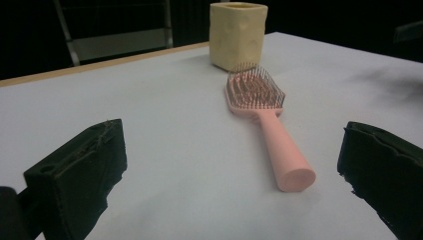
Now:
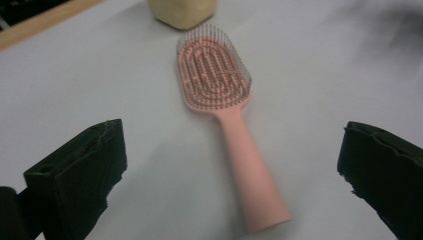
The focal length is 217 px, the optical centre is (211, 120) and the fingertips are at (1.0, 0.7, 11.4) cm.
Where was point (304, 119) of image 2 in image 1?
[329, 132]
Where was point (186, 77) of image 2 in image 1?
[232, 92]
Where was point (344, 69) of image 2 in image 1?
[364, 107]
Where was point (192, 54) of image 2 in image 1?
[239, 81]
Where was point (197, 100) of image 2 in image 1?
[239, 104]
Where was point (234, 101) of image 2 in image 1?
[270, 107]
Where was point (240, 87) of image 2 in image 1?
[276, 101]
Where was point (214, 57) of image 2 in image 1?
[256, 82]
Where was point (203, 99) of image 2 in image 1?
[245, 104]
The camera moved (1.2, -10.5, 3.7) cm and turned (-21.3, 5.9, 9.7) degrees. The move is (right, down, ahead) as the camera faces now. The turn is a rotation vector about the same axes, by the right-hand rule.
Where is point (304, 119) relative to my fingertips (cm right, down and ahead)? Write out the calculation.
Match in image 1: (329, 132)
Lens distortion: small
With the camera's turn undone = (329, 132) rotated by (21.3, -5.9, -9.7) degrees = (301, 32)
Disparity in y = 32 - 119 = -87 px
Pixels from centre = 32 - 120 = -88 px
Depth = (focal length · move down - pixels from centre · move ahead) / disparity = (217 · (-10.5) - (-88) · 3.7) / (-87) = (-2278.5 - (-325.6)) / (-87) = -1952.9 / (-87) = 22.4 cm
Right of the camera = (x - centre x) · depth / focal length = (304 - 211) · 22.4 / 217 = 9.6 cm
Down from the camera = (y - centre y) · depth / focal length = (119 - 120) · 22.4 / 217 = -0.1 cm
Offset = (right, down, depth) - fingertips = (9.6, -0.1, 22.4) - (1.0, 0.7, 11.4) = (8.6, -0.8, 11.0) cm
Is that point where the fingertips would close? no
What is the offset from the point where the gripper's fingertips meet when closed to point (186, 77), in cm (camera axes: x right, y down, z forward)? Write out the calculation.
Match in image 1: (232, 92)
Lens distortion: small
With the camera's turn undone = (232, 92) rotated by (21.3, -5.9, -9.7) degrees = (198, 0)
Disparity in y = 0 - 77 = -77 px
Pixels from centre = 0 - 120 = -120 px
Depth = (focal length · move down - pixels from centre · move ahead) / disparity = (217 · (-10.5) - (-120) · 3.7) / (-77) = (-2278.5 - (-444)) / (-77) = -1834.5 / (-77) = 23.8 cm
Right of the camera = (x - centre x) · depth / focal length = (186 - 211) · 23.8 / 217 = -2.7 cm
Down from the camera = (y - centre y) · depth / focal length = (77 - 120) · 23.8 / 217 = -4.7 cm
Offset = (right, down, depth) - fingertips = (-2.7, -4.7, 23.8) - (1.0, 0.7, 11.4) = (-3.7, -5.4, 12.4) cm
Is that point where the fingertips would close? no
